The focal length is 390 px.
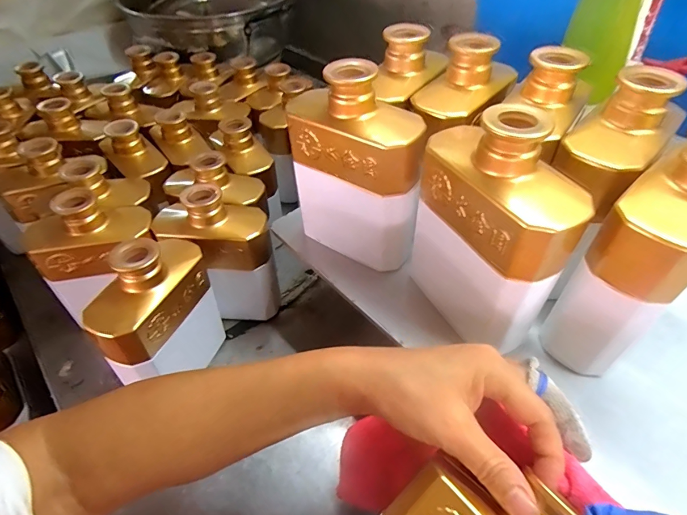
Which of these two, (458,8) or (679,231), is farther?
(458,8)

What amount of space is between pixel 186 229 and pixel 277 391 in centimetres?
21.7

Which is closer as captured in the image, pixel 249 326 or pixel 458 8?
pixel 249 326

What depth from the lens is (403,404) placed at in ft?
0.71

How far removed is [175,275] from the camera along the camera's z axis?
1.123 ft

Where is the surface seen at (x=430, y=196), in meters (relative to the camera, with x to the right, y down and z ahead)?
(0.062, -0.043, 0.275)

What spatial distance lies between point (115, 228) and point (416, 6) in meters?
0.60

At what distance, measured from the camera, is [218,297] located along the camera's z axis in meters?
0.44

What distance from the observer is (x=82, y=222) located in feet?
1.21

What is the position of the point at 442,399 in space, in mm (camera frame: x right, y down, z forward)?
(54, 78, 214)

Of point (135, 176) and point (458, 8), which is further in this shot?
point (458, 8)

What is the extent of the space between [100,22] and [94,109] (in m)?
0.34

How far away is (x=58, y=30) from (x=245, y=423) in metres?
0.85

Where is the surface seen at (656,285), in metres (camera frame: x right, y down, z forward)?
(0.172, 0.015, 0.215)

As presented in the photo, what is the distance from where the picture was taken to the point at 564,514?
195 mm

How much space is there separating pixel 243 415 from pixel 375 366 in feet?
0.28

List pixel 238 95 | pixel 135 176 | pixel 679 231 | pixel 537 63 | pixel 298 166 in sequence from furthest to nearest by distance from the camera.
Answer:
pixel 238 95, pixel 135 176, pixel 298 166, pixel 537 63, pixel 679 231

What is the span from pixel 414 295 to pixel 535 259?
14.6cm

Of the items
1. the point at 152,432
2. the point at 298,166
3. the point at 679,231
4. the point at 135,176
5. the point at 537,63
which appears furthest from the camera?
the point at 135,176

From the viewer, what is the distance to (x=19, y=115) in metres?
0.54

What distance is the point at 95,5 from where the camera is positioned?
712 mm

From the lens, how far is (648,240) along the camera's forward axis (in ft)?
0.67

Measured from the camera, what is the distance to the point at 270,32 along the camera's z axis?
0.69 meters
